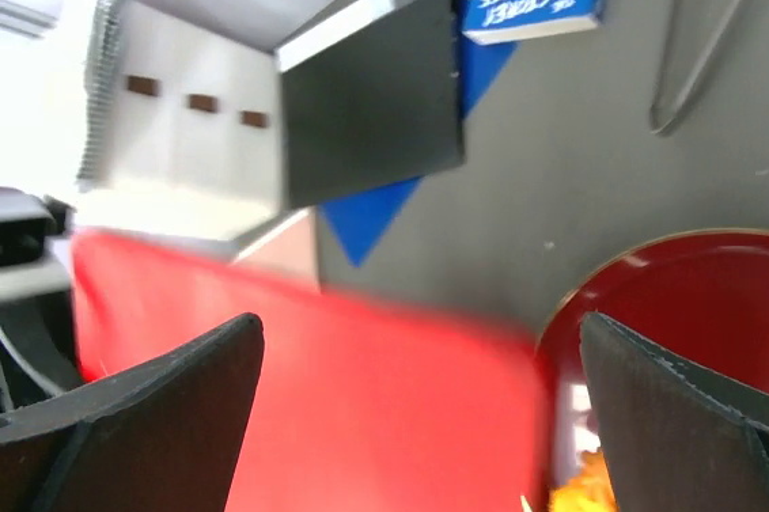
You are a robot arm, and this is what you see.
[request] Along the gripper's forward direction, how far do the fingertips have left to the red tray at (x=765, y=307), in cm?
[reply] 10.9
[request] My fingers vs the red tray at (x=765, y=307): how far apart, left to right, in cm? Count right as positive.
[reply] 21.7
